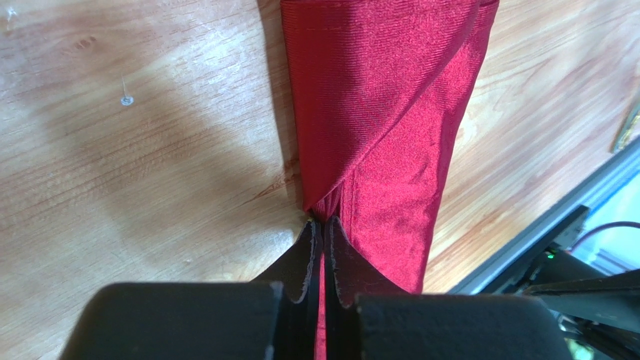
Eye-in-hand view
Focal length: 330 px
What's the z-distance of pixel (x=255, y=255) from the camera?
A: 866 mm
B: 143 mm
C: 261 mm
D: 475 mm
B
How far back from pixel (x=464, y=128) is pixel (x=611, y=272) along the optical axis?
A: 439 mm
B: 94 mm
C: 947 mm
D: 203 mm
A
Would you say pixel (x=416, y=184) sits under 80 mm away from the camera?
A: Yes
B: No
B
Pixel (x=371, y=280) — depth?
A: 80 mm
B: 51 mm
A
